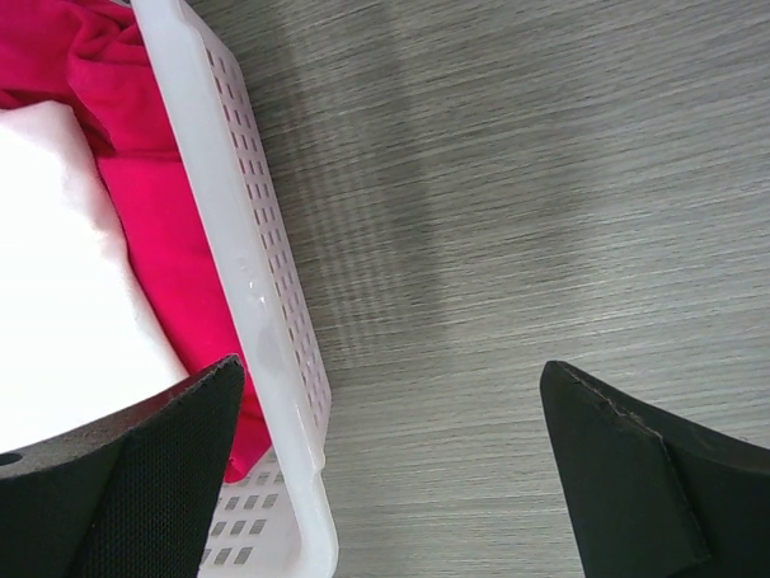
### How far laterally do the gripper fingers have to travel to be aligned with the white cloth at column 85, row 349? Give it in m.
Something like 0.14 metres to the left.

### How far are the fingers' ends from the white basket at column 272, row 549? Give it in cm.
About 11 centimetres straight-line.

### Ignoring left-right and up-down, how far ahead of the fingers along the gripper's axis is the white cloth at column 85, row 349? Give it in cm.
5 centimetres ahead.

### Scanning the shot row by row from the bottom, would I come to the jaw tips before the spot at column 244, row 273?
Yes.

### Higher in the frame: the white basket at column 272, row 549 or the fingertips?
In the frame, the fingertips appear higher than the white basket at column 272, row 549.

